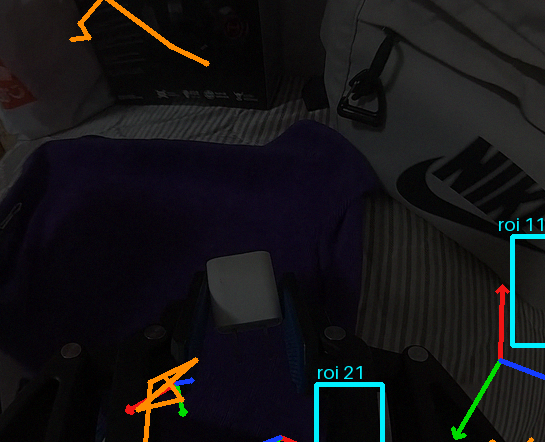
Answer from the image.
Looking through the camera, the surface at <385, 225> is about 207mm away.
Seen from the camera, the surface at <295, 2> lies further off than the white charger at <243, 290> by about 138mm.
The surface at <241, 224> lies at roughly 205mm from the camera.
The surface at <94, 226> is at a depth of 208mm.
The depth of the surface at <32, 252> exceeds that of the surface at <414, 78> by 56mm.
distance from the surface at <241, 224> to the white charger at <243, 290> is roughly 105mm
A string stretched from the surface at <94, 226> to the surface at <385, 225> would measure 244mm.
